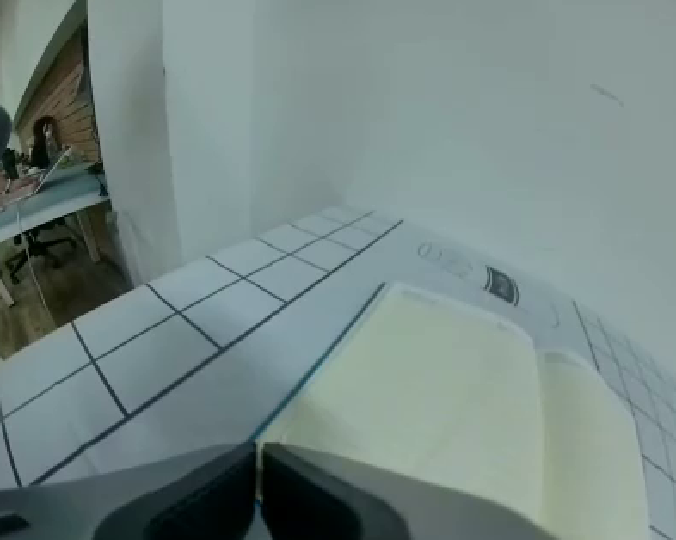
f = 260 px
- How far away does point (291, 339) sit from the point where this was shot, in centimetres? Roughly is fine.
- 17 cm
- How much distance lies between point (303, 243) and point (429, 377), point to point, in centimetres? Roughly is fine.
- 20 cm
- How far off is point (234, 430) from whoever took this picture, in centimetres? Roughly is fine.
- 11 cm
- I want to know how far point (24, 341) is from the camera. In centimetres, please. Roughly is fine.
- 68 cm
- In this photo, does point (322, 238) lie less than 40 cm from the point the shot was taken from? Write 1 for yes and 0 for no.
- 1
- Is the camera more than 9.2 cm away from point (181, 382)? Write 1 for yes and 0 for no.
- 1
